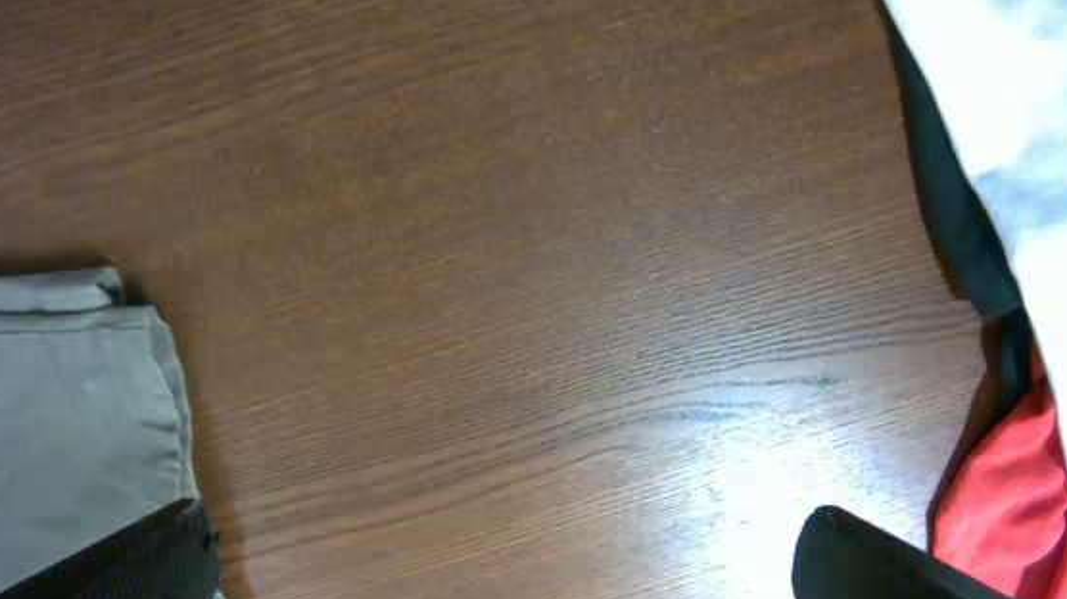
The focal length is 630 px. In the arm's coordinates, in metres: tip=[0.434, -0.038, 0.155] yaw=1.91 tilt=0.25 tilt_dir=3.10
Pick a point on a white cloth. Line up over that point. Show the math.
White cloth: at (1012, 27)
Spot straight below the gripper: (468, 311)
Offset right in the image ≈ 0.195 m
Offset up in the image ≈ 0.110 m
Image right, in the arm's axes = (cos(yaw), sin(yaw)) = (cos(1.91), sin(1.91)) = (-0.333, 0.943)
Image up, in the arm's axes = (-sin(yaw), cos(yaw)) = (-0.943, -0.333)
Move = offset right · image right + offset up · image up = 0.195 · (-0.333, 0.943) + 0.110 · (-0.943, -0.333) = (-0.169, 0.147) m
New position = tip + move = (0.434, -0.038) + (-0.169, 0.147) = (0.265, 0.109) m
Distance to move = √((-0.169)² + 0.147²) = 0.224 m
Lined up already (within 0.02 m)? 0.224 ≥ 0.02, so no
